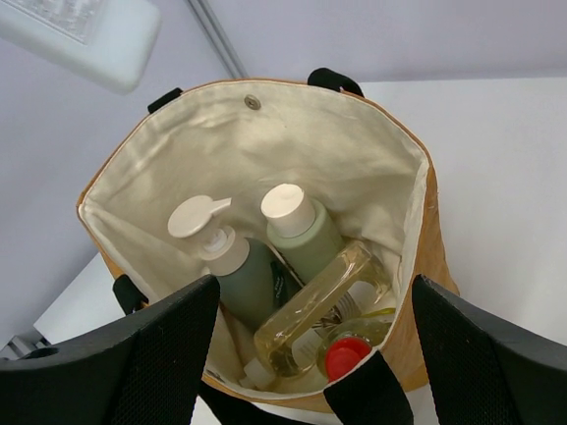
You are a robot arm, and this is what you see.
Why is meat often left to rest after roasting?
So it keeps more of its juices
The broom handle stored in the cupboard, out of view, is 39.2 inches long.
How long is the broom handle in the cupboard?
The broom handle is 39.2 inches long.
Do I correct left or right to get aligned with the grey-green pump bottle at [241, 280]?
left
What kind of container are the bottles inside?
Bag
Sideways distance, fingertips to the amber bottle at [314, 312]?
3 mm to the left
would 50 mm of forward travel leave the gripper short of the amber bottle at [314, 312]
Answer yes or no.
yes
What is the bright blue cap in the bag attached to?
The cap is red, on a clear bottle.
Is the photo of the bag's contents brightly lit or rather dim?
Rather dim, with soft light
